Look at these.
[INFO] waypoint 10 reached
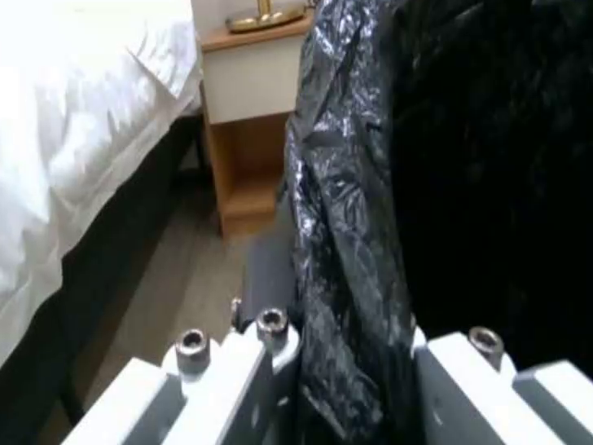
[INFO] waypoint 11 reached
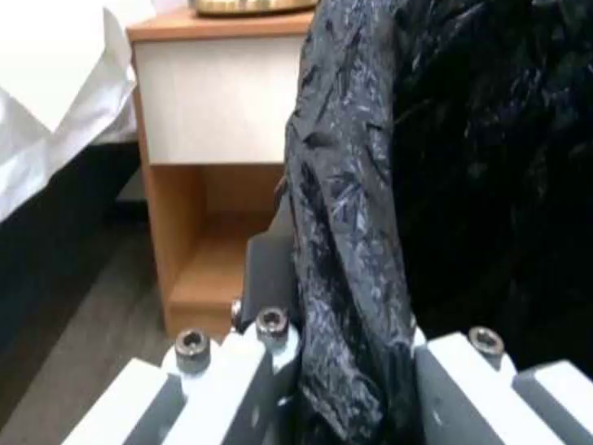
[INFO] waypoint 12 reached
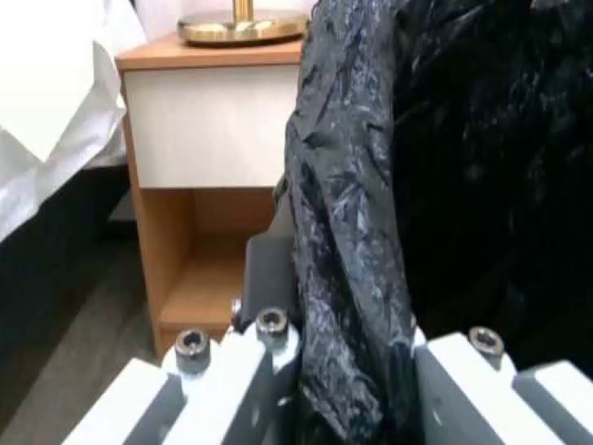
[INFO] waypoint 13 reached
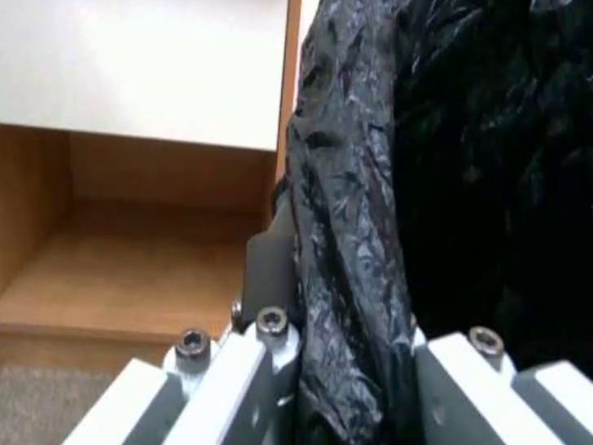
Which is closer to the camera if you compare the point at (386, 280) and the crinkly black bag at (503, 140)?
The point at (386, 280), it seems.
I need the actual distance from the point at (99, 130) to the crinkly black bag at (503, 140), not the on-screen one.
I'd say 39.4 centimetres.
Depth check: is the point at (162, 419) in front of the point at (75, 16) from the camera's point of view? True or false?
true
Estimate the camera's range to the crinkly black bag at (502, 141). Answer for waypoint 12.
18.2 centimetres.
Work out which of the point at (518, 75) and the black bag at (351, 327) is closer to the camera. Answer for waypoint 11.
The black bag at (351, 327), by the look of it.
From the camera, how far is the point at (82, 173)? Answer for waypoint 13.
The camera is 75.4 centimetres from the point at (82, 173).
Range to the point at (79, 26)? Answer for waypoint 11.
About 39.9 centimetres.
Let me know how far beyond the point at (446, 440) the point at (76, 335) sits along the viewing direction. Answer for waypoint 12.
Looks like 74.9 centimetres.
